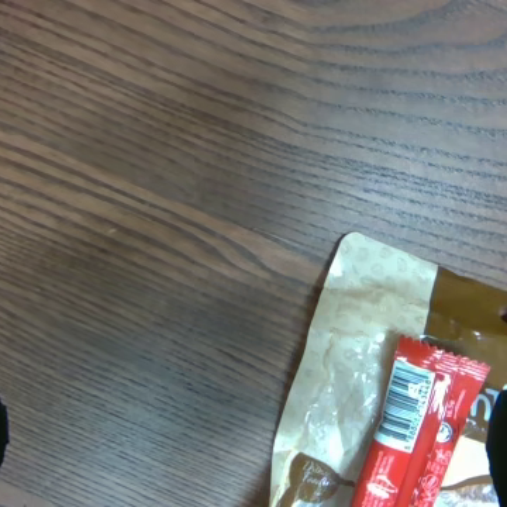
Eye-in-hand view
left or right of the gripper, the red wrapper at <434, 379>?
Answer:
right
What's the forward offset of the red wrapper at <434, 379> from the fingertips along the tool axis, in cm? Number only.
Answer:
6.2
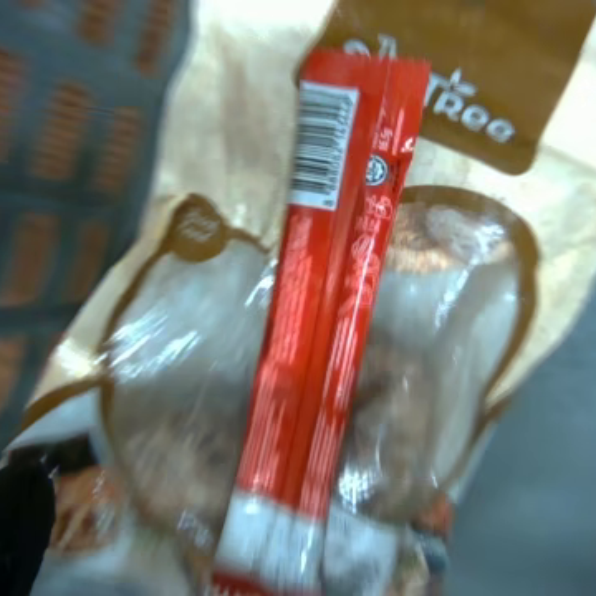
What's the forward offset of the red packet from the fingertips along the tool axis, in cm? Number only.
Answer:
7.9
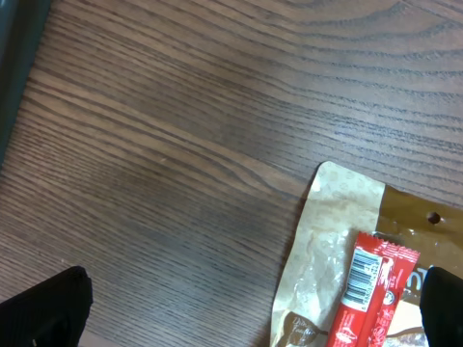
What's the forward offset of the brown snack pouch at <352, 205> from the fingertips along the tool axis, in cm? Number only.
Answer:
9.4
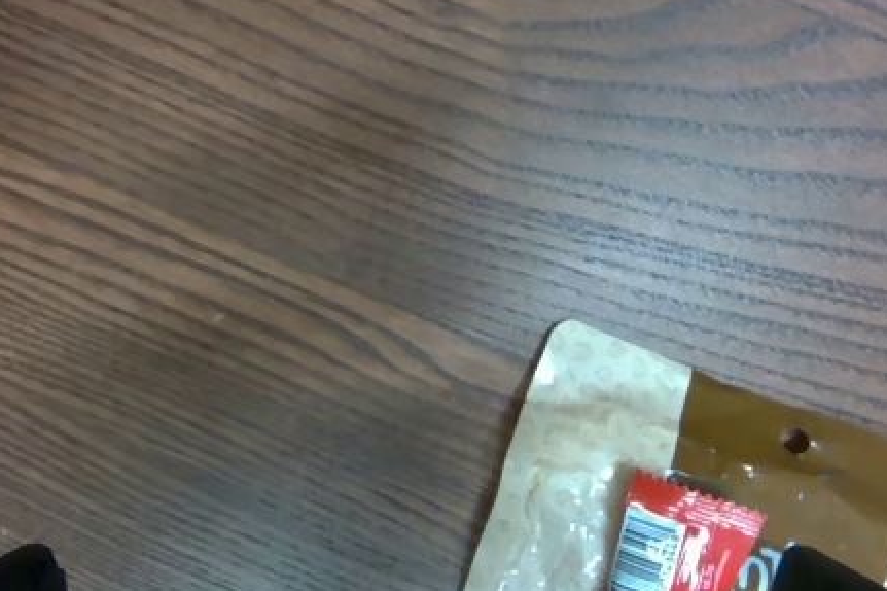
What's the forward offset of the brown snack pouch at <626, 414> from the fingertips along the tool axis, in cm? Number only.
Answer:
9.4
